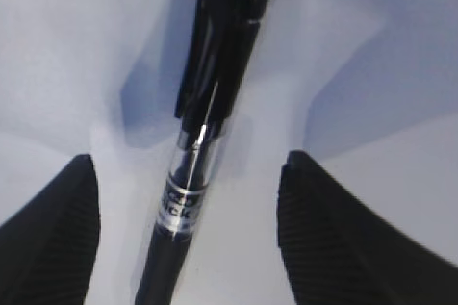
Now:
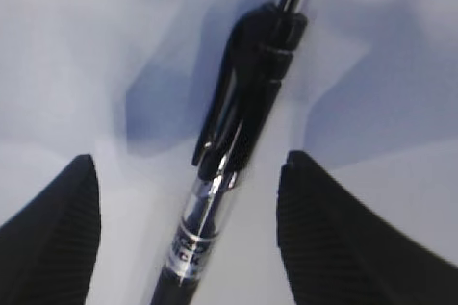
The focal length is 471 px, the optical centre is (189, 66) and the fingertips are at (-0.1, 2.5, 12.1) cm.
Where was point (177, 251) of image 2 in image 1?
[167, 206]
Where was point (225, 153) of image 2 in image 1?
[208, 101]
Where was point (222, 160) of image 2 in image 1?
[205, 108]
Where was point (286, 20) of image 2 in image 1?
out of view
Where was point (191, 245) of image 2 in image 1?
[180, 199]
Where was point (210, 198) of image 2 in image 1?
[196, 150]
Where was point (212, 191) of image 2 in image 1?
[197, 142]
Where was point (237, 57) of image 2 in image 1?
[210, 0]
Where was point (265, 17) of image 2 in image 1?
out of view
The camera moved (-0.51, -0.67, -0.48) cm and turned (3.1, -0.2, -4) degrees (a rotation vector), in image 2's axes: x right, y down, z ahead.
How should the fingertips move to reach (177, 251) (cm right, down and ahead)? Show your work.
Match in image 1: (167, 206)
Lens distortion: small
With the camera's turn undone = (167, 206) rotated by (-3.1, 0.2, 4) degrees = (157, 232)
Disparity in x = 157 - 177 = -20 px
Pixels from centre = 157 - 189 = -32 px
Depth = (focal length * move right - pixels from centre * move ahead) / disparity = (471 * (-0.51) - (-32) * (-0.48)) / (-20) = (-240.21 - 15.36) / (-20) = -255.57 / (-20) = 12.8 cm
Right of the camera = (x - centre x) * depth / focal length = (177 - 189) * 12.8 / 471 = -0.3 cm
Down from the camera = (y - centre y) * depth / focal length = (251 - 66) * 12.8 / 471 = 5.0 cm
From the fingertips = (right, down, depth) - fingertips = (-0.3, 5.0, 12.8) - (-0.1, 2.5, 12.1) = (-0.2, 2.5, 0.7) cm
If I closed now, would that point be between the fingertips? no
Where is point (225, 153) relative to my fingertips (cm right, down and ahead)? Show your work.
Match in image 1: (208, 101)
Lens distortion: small
With the camera's turn undone = (208, 101) rotated by (-3.1, 0.2, 4) degrees = (206, 128)
Disparity in y = 128 - 153 = -25 px
Pixels from centre = 128 - 66 = 62 px
Depth = (focal length * move down - pixels from centre * move ahead) / disparity = (471 * (-0.67) - 62 * (-0.48)) / (-25) = (-315.57 - (-29.76)) / (-25) = -285.81 / (-25) = 11.4 cm
Right of the camera = (x - centre x) * depth / focal length = (225 - 189) * 11.4 / 471 = 0.9 cm
Down from the camera = (y - centre y) * depth / focal length = (153 - 66) * 11.4 / 471 = 2.1 cm
From the fingertips = (right, down, depth) - fingertips = (0.9, 2.1, 11.4) - (-0.1, 2.5, 12.1) = (1.0, -0.4, -0.7) cm
If I closed now, would that point be between the fingertips? yes
